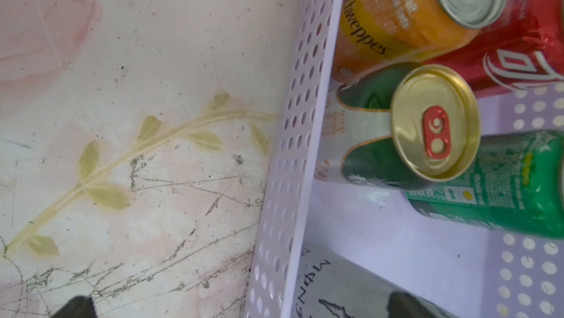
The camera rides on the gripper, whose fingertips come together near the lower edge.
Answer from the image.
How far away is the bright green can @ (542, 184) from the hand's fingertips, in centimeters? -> 19.6
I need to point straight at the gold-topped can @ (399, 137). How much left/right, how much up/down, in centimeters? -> right by 7.6; up by 2.2
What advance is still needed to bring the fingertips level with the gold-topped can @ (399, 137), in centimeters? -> 6.9
